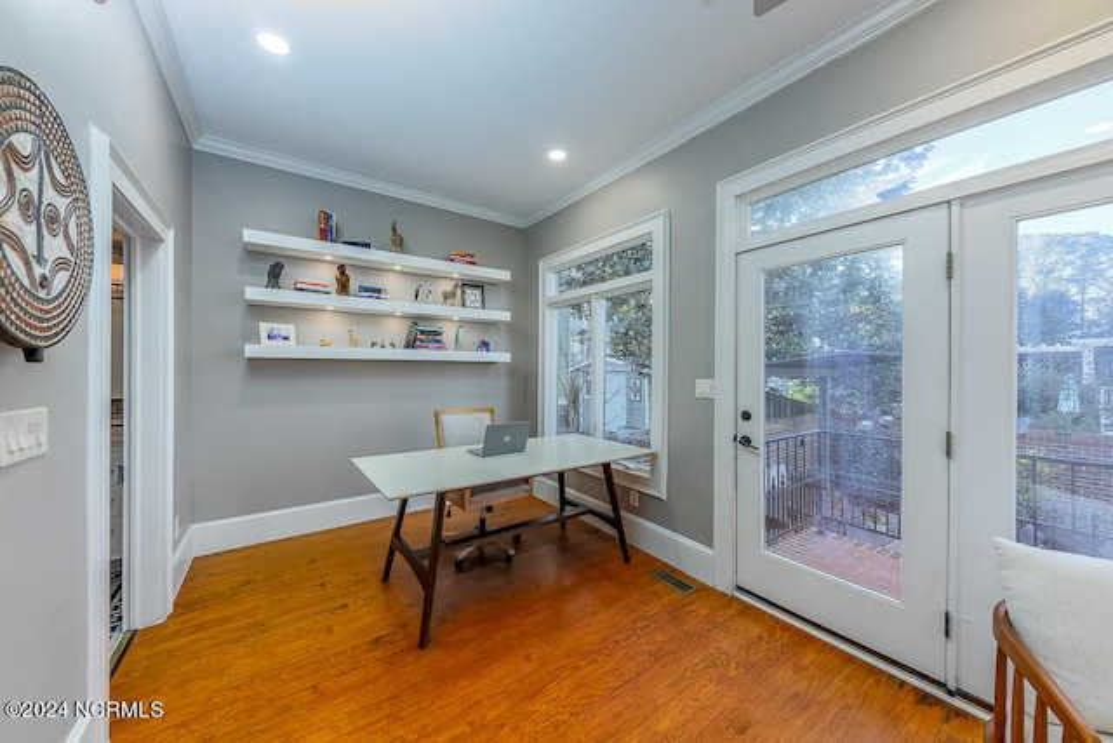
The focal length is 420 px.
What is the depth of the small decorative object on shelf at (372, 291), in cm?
347.7
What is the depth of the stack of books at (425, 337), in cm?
377.3
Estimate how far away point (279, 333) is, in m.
3.136
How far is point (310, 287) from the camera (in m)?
3.205
